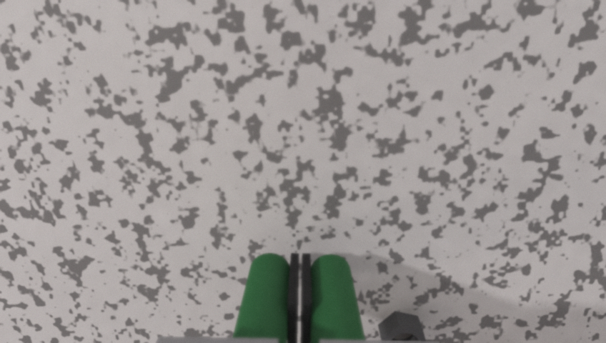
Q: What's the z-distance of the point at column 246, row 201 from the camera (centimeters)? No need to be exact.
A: Approx. 11 centimeters.
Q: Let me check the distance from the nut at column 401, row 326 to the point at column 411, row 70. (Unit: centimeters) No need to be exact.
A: Approx. 7 centimeters.
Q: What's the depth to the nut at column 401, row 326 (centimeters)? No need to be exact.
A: Approx. 11 centimeters.
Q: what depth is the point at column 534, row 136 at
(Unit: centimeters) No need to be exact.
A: Approx. 10 centimeters.
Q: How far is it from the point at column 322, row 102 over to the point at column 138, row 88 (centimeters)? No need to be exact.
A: Approx. 5 centimeters.
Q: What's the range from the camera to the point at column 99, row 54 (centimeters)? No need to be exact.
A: Approx. 10 centimeters.
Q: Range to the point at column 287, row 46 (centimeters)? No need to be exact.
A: Approx. 10 centimeters.
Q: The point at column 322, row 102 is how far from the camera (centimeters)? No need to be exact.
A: Approx. 10 centimeters.
